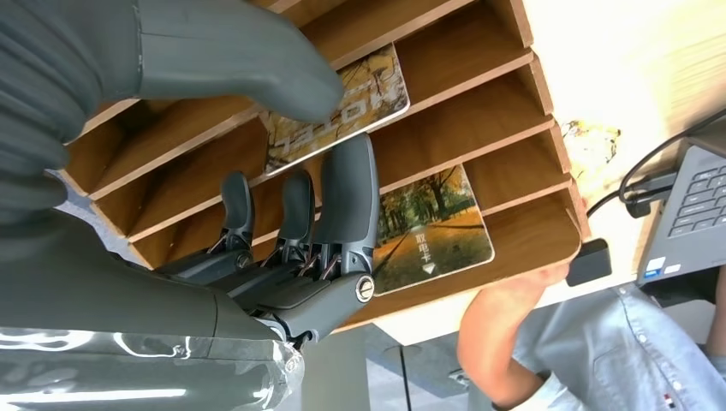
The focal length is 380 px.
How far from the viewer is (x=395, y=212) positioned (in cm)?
13.1

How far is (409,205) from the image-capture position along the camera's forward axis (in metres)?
0.131

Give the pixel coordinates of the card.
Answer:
[342, 116]
